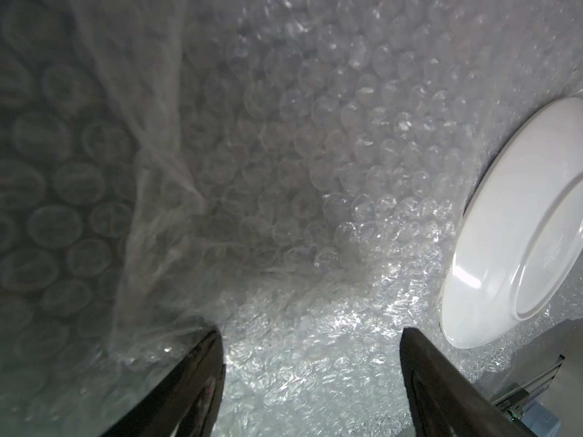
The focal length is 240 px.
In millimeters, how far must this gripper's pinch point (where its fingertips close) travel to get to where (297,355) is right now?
24

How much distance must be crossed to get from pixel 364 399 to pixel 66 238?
0.559ft

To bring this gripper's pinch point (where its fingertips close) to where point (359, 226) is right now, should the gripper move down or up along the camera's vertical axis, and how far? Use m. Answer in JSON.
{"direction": "up", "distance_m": 0.045}

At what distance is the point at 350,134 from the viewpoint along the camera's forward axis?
0.088 metres

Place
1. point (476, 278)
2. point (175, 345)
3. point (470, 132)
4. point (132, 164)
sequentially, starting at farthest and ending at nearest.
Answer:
point (476, 278) → point (470, 132) → point (175, 345) → point (132, 164)

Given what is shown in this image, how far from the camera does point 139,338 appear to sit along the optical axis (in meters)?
0.083

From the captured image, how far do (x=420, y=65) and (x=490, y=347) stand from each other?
27.0 cm

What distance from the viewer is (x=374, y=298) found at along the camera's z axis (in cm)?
12.6

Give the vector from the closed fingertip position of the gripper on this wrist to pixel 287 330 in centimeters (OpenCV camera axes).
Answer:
(-1.0, -0.3, 1.2)

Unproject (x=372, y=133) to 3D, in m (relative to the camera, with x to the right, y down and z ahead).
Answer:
(0.031, -0.031, 0.091)

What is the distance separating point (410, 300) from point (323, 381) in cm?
6.5

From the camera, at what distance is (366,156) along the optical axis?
9.4 centimetres

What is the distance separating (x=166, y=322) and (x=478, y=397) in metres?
0.093

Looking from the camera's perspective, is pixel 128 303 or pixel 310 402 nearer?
pixel 128 303

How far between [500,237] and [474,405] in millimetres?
129

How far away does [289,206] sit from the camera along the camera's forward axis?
0.291ft

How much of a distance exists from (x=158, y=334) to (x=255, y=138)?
6.8 centimetres

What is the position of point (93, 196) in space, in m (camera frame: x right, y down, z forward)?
(-0.049, -0.005, 0.066)

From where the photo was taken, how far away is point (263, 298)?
9.8 centimetres

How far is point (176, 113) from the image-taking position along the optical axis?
0.067m

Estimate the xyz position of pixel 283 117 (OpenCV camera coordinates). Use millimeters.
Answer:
(-2, -30, 77)

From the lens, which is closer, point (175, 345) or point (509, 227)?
point (175, 345)

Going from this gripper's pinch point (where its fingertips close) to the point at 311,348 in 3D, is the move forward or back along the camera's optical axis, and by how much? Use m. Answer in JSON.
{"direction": "forward", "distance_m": 0.023}

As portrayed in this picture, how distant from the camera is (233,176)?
0.255ft

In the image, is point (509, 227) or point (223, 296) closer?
point (223, 296)

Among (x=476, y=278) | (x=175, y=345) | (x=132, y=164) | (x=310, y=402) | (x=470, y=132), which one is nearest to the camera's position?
(x=132, y=164)

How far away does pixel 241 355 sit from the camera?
4.02 inches
